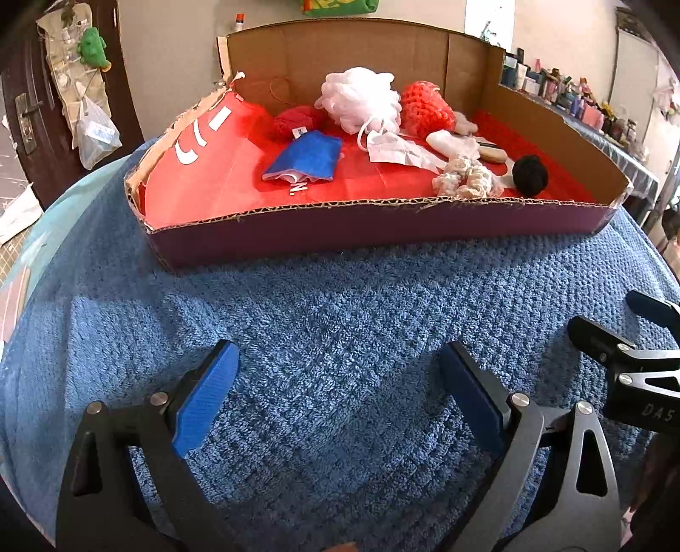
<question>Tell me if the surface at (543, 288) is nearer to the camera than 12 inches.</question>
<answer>Yes</answer>
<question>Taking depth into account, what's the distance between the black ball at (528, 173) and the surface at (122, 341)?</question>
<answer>12.1 inches</answer>
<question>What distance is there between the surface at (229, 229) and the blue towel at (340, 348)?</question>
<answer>2.8 inches</answer>
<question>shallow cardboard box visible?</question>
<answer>Yes</answer>
